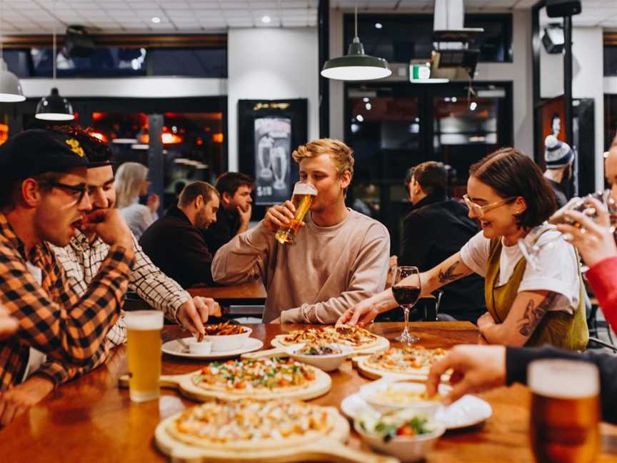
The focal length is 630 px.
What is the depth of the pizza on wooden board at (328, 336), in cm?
208.8
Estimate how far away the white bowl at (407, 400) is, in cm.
129.4
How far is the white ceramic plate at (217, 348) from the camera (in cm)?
197.9
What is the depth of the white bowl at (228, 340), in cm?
197.2
